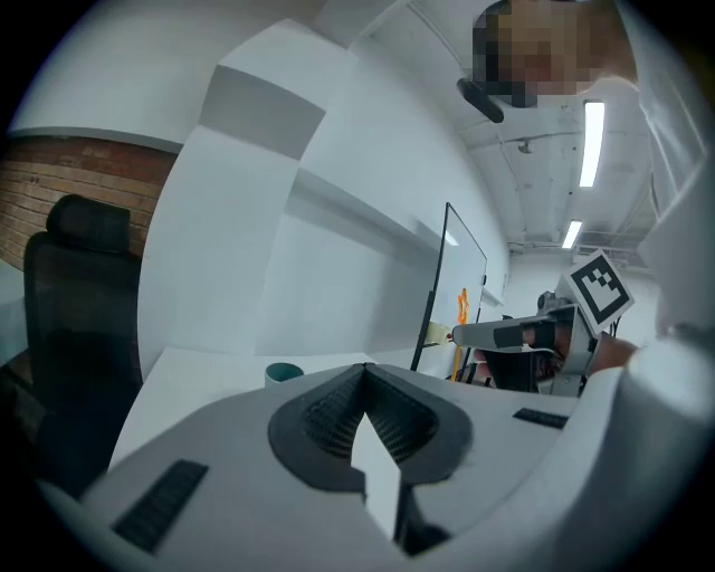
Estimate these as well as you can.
Q: What depth does the camera see the cup seen at (285, 372) at?
Options: 31.9 cm | 48.4 cm
A: 31.9 cm
Q: How long would a straight line from the cup seen at (285, 372) to the surface at (335, 179) be?
Options: 70.7 cm | 239.8 cm | 441.7 cm | 130.3 cm
A: 70.7 cm
Q: Is it the case that the surface at (451, 270) lies farther from the camera than the surface at (268, 287)?
Options: No | Yes
A: Yes
